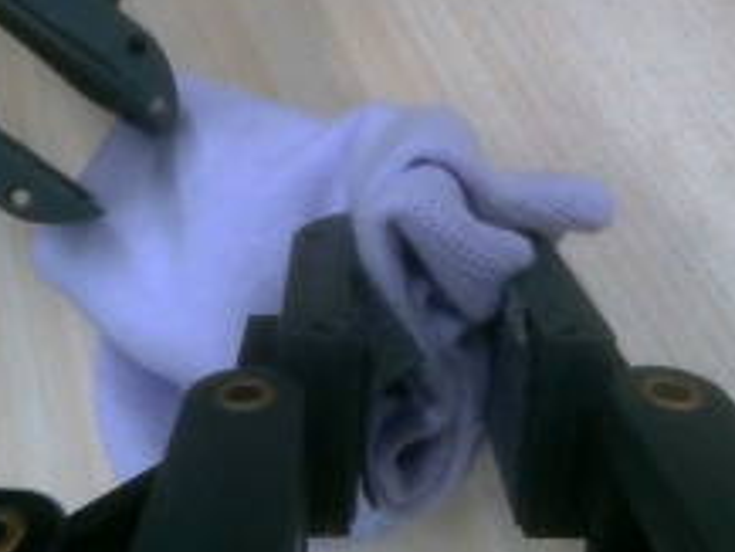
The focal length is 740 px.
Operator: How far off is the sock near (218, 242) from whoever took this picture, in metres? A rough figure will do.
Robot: 0.11 metres
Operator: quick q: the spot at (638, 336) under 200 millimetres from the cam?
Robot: Yes
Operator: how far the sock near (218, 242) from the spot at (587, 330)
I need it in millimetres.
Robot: 56 millimetres
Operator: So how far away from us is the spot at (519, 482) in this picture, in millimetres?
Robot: 75 millimetres
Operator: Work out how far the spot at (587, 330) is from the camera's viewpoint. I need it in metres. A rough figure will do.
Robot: 0.07 metres
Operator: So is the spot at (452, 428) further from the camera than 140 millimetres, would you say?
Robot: No
